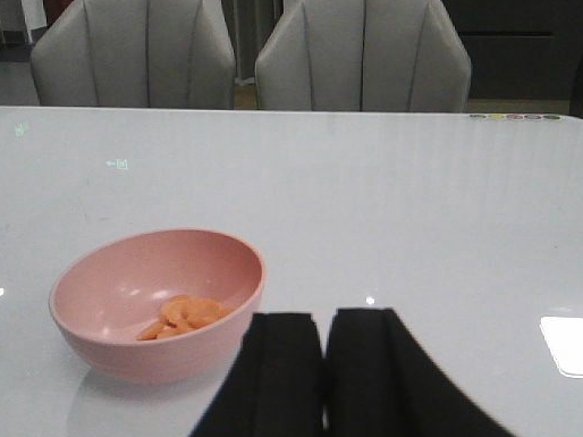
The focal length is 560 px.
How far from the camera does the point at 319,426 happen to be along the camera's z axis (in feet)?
0.281

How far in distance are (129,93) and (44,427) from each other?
3.875ft

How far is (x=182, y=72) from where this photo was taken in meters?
1.365

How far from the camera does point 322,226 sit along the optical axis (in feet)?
1.835

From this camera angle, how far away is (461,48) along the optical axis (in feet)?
3.910

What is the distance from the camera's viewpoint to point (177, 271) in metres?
0.445

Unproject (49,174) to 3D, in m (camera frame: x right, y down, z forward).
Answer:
(-0.295, -0.054, 0.695)

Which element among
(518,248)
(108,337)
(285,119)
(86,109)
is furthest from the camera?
(86,109)

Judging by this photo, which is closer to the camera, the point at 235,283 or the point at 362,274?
the point at 235,283

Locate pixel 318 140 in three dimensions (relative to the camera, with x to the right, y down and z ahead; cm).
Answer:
(3.8, -11.1, 78.8)

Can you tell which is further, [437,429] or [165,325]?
[165,325]

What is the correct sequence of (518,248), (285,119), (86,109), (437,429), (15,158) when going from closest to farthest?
(437,429) < (518,248) < (15,158) < (285,119) < (86,109)

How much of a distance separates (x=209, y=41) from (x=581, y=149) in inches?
33.92

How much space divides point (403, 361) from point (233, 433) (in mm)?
33

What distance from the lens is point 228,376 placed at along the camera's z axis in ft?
0.319

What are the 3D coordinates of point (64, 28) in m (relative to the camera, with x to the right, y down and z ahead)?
(-0.528, -0.441, 1.316)

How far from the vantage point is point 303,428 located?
0.084m

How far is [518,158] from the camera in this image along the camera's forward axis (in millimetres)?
713

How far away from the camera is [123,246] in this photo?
43.7 cm

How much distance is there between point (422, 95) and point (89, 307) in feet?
3.336

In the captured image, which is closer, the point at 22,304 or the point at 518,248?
the point at 22,304

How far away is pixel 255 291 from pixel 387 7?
1.062 metres

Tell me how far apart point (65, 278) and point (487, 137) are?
23.72 inches
